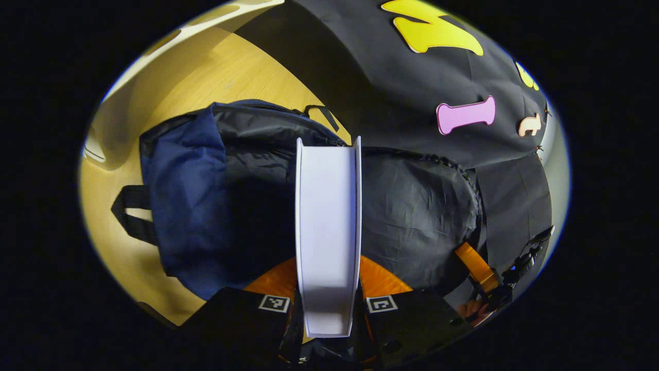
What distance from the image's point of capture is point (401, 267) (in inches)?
6.59

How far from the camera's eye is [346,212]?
0.099 metres

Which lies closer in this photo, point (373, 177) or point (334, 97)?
point (373, 177)

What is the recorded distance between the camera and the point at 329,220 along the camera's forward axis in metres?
0.099

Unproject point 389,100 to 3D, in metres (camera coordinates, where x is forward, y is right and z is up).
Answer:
(0.411, 0.187, 0.302)

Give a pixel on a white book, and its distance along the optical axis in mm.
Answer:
(328,206), 100 mm

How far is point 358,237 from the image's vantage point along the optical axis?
0.313 ft

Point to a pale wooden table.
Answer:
(216,72)

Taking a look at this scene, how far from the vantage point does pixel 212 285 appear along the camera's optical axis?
114 mm

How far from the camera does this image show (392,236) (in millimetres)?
176

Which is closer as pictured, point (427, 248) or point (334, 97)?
point (427, 248)

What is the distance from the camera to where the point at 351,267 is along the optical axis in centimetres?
9.3

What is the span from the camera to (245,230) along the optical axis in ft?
0.589

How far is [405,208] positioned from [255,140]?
0.699 ft

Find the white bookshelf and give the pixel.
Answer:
(216, 16)

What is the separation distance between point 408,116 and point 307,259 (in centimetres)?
56.6

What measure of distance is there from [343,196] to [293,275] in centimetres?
7.4

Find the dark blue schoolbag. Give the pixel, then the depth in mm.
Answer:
[190, 190], 125 mm

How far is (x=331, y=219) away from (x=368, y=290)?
0.057 m

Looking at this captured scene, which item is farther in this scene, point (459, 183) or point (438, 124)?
point (438, 124)

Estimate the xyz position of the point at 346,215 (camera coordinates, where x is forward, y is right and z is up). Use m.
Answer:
(0.099, 0.011, -0.020)
